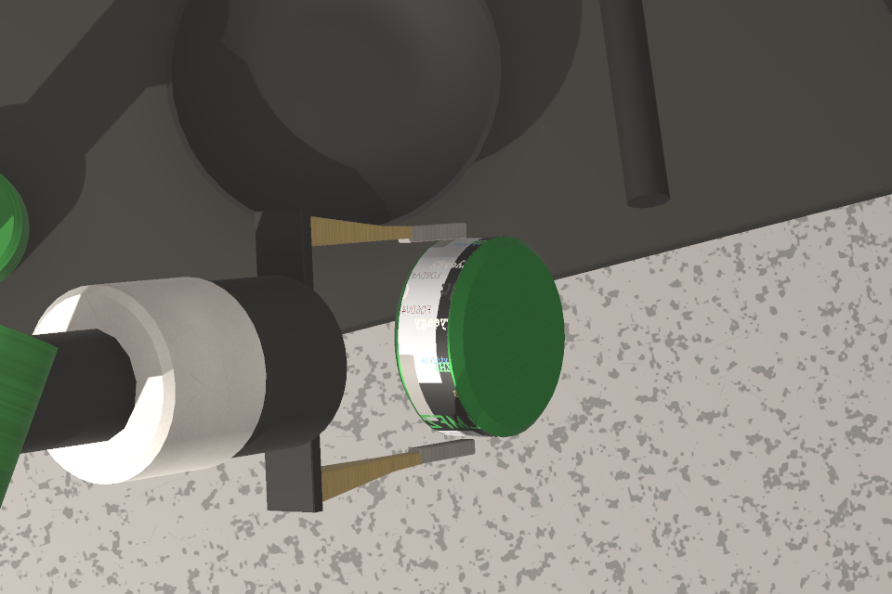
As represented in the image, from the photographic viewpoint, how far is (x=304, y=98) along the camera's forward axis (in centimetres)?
163.6

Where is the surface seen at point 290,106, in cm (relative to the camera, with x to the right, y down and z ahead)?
(-8.4, -10.3, 163.5)

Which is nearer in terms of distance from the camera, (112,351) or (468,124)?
(112,351)

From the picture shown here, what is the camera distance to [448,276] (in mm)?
1252

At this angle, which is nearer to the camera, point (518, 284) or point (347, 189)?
point (518, 284)

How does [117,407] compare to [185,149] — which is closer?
[117,407]

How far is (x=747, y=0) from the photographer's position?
1.65 m

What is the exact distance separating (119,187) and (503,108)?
21.2 centimetres

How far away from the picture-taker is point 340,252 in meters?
1.63

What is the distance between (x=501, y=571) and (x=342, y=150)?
0.78 metres

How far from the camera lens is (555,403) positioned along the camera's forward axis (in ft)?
7.76

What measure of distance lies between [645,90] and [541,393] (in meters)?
0.28

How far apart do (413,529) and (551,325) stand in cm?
107.4

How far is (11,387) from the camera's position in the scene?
3.310ft

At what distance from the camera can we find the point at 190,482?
92.82 inches

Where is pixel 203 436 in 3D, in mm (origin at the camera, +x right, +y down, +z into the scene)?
(-87, 50, 1088)

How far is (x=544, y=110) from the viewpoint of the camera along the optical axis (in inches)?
64.53
